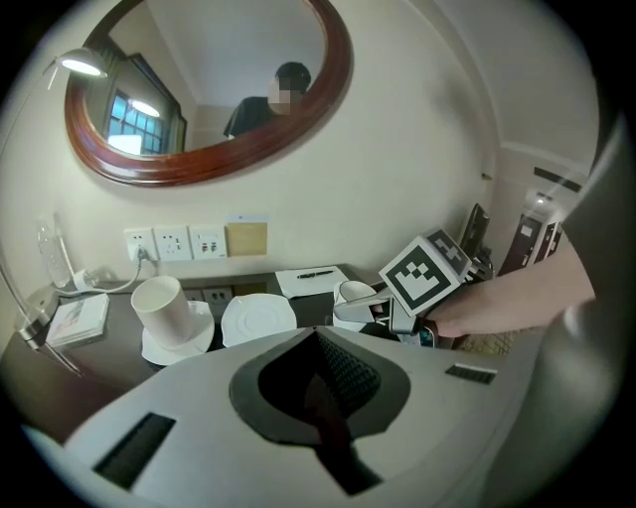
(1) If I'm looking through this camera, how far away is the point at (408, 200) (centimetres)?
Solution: 59
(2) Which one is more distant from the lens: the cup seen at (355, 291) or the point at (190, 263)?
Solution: point at (190, 263)
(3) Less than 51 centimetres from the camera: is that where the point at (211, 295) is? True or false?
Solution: true
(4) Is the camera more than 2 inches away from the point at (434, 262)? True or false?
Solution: true
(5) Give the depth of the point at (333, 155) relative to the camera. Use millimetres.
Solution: 376
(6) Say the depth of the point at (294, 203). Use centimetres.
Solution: 39
